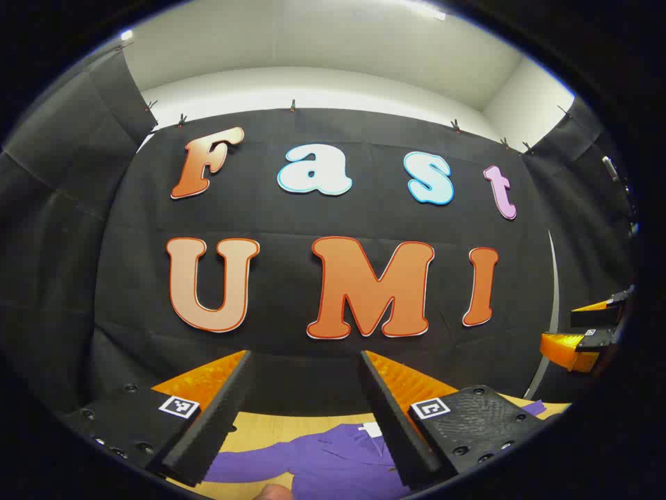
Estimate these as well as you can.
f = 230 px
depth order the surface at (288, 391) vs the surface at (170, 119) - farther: the surface at (170, 119)
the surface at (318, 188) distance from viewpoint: 71.2 cm
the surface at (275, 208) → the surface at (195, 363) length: 64.2 cm
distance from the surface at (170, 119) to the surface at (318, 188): 109.4 cm
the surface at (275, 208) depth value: 67.4 cm
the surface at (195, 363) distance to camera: 52.9 cm
